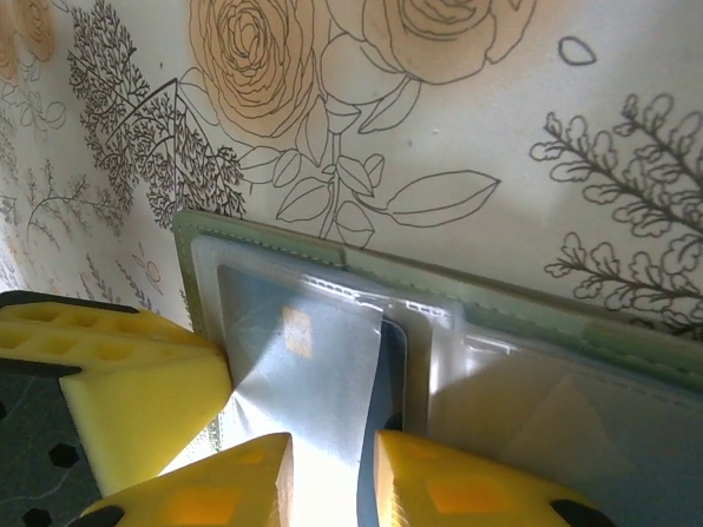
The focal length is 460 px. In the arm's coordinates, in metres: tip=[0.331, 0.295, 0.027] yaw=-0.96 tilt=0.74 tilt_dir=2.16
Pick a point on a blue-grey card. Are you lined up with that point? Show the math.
Blue-grey card: at (303, 362)
Spot straight below the gripper: (359, 432)
Error right in the image: about -0.016 m
Error up in the image: about 0.011 m
Image right, in the arm's axes = (cos(yaw), sin(yaw)) = (cos(-0.96), sin(-0.96)) = (0.574, -0.819)
Image up, in the arm's axes = (-sin(yaw), cos(yaw)) = (0.819, 0.574)
Move = error right * image right + error up * image up = -0.016 * (0.574, -0.819) + 0.011 * (0.819, 0.574) = (0.000, 0.019) m
Goal = tip + move = (0.331, 0.295) + (0.000, 0.019) = (0.331, 0.314) m
Distance to move = sqrt(0.000^2 + 0.019^2) = 0.019 m
Lined up (within 0.02 m)? 0.019 < 0.02, so yes
